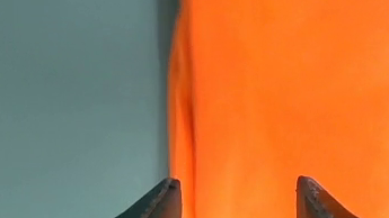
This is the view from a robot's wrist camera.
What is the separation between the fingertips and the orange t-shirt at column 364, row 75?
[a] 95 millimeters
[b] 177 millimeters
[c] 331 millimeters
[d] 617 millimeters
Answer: [a]
